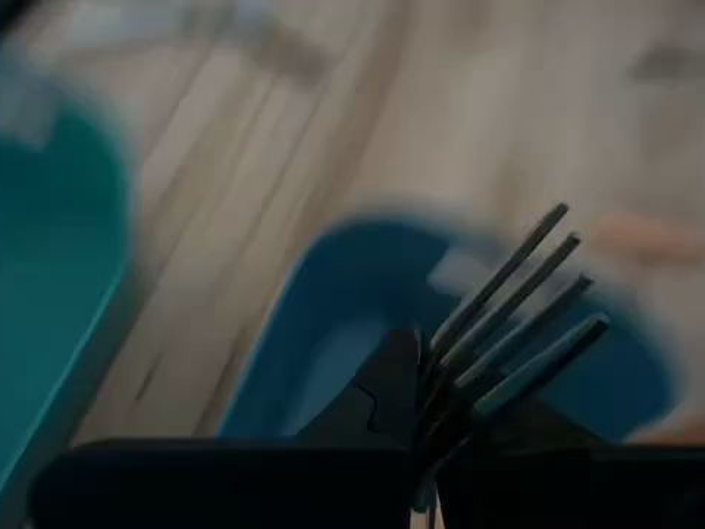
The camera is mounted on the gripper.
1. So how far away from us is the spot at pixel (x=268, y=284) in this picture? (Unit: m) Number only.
0.322
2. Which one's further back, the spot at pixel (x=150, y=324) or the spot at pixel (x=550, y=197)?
spot at pixel (x=550, y=197)
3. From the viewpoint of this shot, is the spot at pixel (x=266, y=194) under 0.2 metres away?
No.
